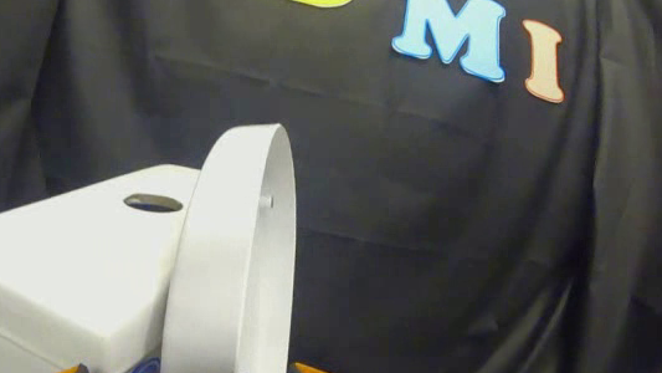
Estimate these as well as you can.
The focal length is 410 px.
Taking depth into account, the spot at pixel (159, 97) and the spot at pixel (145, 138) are 12.5 centimetres apart.
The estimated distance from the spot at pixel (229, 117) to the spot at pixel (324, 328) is 68.0 centimetres.
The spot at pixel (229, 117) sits 97.3 centimetres from the camera.
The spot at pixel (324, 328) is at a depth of 103.9 centimetres.
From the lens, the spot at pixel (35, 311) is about 12.3 centimetres away.
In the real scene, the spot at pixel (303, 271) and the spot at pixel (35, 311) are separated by 91.3 centimetres, point to point.
